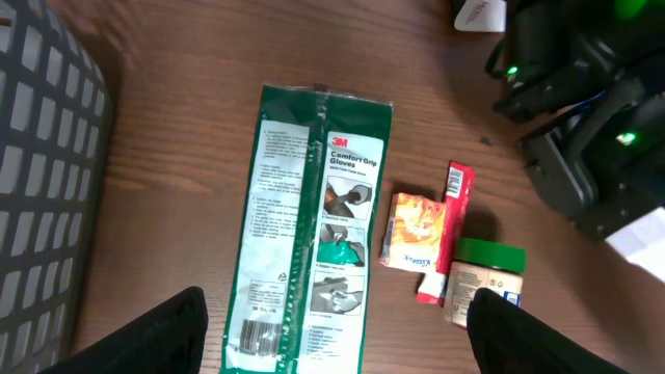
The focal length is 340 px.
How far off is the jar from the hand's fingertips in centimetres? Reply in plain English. The gap is 26.1 cm.
